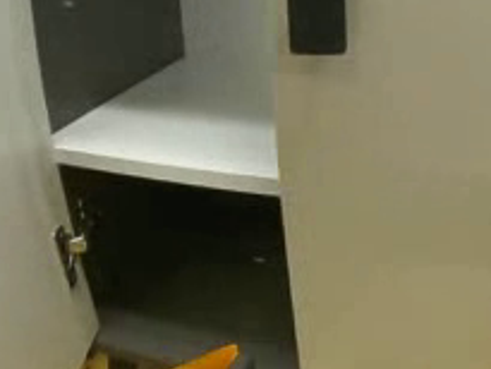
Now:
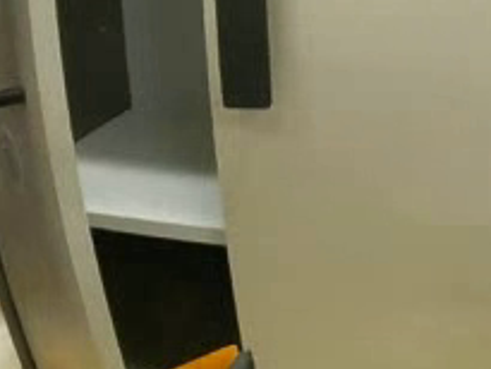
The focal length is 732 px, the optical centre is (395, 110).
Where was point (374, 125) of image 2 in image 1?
[451, 68]
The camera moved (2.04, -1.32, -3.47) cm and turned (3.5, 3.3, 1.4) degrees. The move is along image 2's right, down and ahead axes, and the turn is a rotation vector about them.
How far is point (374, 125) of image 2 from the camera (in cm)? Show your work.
In image 1: (451, 68)
Lens distortion: too large to triangulate
Depth: about 44.9 cm
